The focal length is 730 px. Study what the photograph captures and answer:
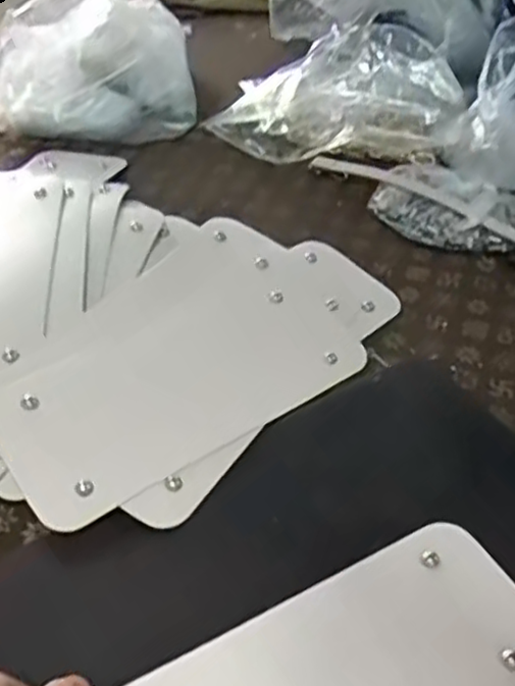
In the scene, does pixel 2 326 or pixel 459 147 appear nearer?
pixel 2 326

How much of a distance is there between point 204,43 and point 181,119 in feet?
0.748

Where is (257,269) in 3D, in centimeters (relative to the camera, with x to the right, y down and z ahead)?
(0.0, -6.7, 66.7)

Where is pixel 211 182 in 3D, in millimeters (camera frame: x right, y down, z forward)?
(-52, -184, 842)

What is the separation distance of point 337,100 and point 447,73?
12.9 cm

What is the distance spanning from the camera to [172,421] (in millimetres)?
558

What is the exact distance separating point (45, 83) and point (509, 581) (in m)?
0.788

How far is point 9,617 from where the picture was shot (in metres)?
0.457

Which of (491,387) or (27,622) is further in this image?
(491,387)

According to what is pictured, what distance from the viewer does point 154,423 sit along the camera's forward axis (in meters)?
0.552

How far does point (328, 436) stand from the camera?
0.557 meters

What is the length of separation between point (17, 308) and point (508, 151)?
1.540 ft

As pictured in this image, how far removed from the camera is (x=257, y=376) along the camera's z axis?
1.949 feet

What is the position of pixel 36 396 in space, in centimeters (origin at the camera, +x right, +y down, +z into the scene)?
(-16.0, 3.8, 53.5)

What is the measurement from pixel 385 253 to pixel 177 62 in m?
0.424

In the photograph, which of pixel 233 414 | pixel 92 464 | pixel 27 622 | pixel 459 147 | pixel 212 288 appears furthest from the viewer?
pixel 459 147

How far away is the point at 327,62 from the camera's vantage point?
2.888 feet

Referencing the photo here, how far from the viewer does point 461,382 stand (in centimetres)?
60.1

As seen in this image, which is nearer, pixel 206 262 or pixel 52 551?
pixel 52 551

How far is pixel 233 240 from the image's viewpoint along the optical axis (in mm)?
689

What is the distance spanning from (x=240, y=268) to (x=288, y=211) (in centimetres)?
15.5

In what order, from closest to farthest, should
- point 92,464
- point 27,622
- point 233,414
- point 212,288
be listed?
point 27,622
point 92,464
point 233,414
point 212,288

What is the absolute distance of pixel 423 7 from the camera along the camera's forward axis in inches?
39.76
